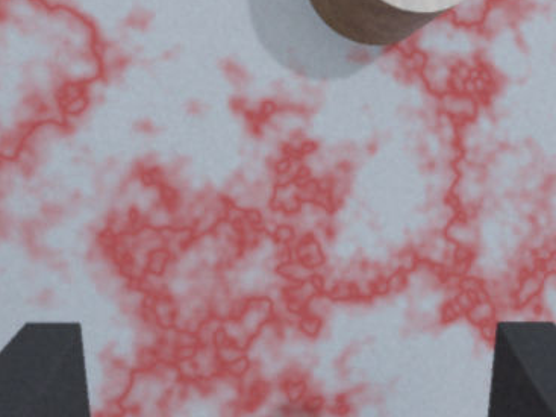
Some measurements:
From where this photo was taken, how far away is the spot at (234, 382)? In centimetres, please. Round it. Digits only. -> 16
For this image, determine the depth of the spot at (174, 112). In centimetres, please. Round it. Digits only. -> 16
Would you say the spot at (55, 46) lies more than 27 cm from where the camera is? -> No
